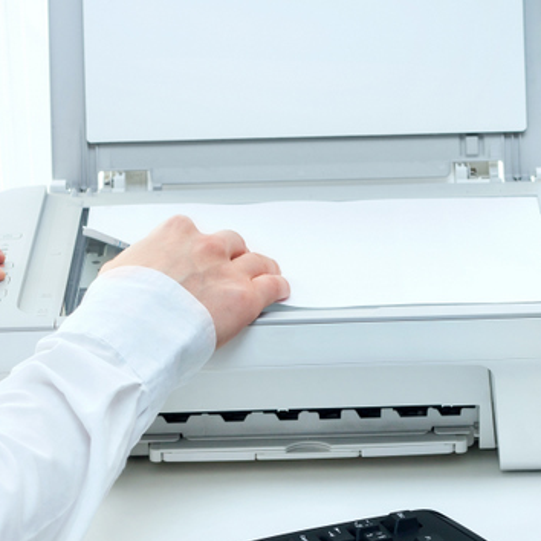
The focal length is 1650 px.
- The printer paper tray at pixel (312, 447) — how long is it?
- I'd put the printer paper tray at pixel (312, 447) at 22.3 cm.
- What is the longest dimension of the printer output slot at pixel (310, 433)?
- Maybe 22.2 cm.
